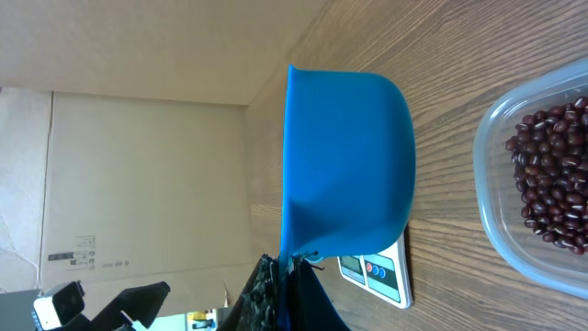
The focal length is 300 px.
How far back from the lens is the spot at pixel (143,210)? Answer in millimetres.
945 millimetres
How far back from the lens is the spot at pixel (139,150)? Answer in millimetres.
955 millimetres
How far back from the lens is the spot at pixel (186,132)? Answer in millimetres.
1017 millimetres
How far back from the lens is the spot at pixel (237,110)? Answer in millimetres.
1098 millimetres
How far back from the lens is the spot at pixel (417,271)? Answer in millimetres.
346 millimetres
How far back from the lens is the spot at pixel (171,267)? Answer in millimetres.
962 millimetres
